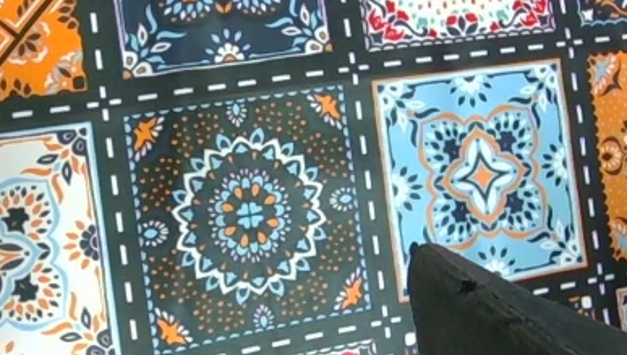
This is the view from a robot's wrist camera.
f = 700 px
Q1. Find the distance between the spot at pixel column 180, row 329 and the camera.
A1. I'd say 30.5 centimeters.

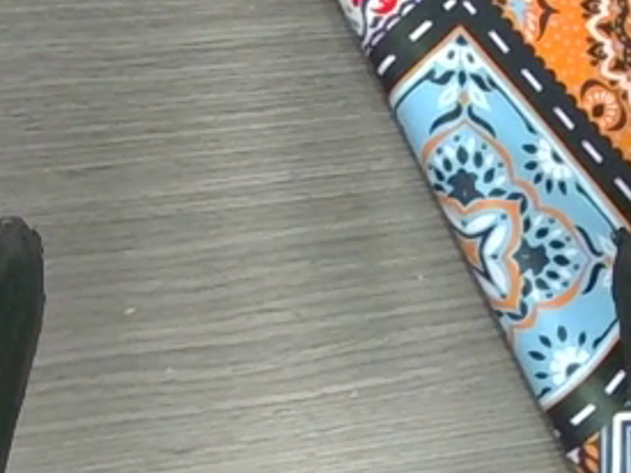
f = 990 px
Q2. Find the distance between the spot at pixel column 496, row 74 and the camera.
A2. I'd say 30.8 centimeters.

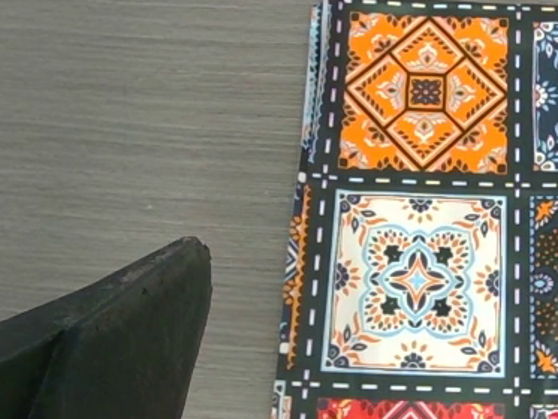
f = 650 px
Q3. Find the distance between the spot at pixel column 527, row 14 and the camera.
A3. I'd say 39.6 centimeters.

